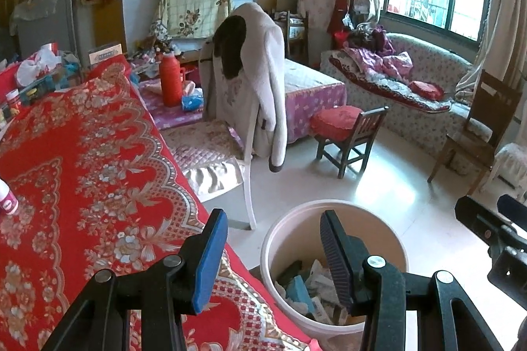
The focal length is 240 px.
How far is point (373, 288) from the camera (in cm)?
6.8
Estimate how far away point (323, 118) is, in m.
1.504
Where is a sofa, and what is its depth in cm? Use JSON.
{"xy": [435, 61], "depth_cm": 208.2}
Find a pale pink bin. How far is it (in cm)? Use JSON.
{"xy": [276, 239], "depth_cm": 42.9}
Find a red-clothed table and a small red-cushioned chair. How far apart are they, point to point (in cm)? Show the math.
Red-clothed table: at (80, 156), depth: about 46.3 cm
Small red-cushioned chair: at (349, 133), depth: about 139.3 cm
Difference in the image plane: about 94.8 cm
Depth difference = 139.3 - 46.3 = 93.0 cm
Straight-line distance = sqrt(difference in the image plane^2 + depth difference^2) = sqrt(94.8^2 + 93.0^2) = 132.8 cm
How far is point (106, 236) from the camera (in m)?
0.311
